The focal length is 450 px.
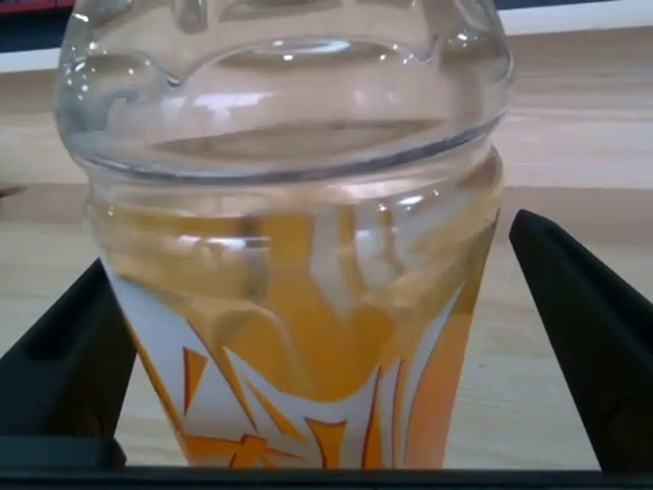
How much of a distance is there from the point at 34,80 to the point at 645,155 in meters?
0.702

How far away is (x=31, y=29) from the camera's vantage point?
6.330 ft

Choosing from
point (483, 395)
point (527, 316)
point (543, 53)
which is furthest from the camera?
point (543, 53)

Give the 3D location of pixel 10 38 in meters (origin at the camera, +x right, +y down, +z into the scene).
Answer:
(-1.434, -0.936, 1.962)

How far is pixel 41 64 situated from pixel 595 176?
0.571 m

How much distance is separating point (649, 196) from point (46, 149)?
718 mm

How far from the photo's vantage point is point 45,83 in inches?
21.99

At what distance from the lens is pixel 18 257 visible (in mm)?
405

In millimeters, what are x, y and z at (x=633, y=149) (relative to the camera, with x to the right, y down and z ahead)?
(291, -91, 436)

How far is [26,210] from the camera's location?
1.724ft

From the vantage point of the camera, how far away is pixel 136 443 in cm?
21.2

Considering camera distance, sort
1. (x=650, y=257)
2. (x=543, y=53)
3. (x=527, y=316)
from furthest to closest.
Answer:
(x=543, y=53)
(x=650, y=257)
(x=527, y=316)

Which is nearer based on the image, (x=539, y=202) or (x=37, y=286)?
(x=37, y=286)

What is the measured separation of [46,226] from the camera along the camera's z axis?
473mm

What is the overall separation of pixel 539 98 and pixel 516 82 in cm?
2.7

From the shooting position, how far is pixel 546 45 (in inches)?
16.12

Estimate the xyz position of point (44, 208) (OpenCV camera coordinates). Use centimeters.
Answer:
(-34.2, -4.3, 52.6)

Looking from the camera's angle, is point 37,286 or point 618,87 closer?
point 37,286

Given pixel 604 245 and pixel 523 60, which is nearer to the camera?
pixel 604 245

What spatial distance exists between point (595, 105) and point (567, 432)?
0.336m

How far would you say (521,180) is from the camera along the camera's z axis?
47.2cm

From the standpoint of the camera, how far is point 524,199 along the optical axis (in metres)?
0.449
